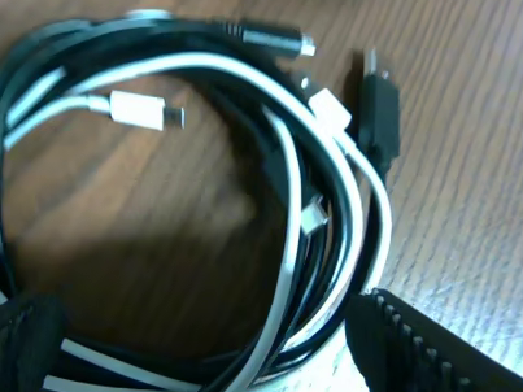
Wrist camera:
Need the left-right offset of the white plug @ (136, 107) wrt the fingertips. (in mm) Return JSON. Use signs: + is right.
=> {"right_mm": -23}
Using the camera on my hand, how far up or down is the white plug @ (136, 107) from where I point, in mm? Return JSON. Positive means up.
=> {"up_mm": 28}
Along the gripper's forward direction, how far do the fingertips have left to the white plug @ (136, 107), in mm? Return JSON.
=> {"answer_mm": 62}
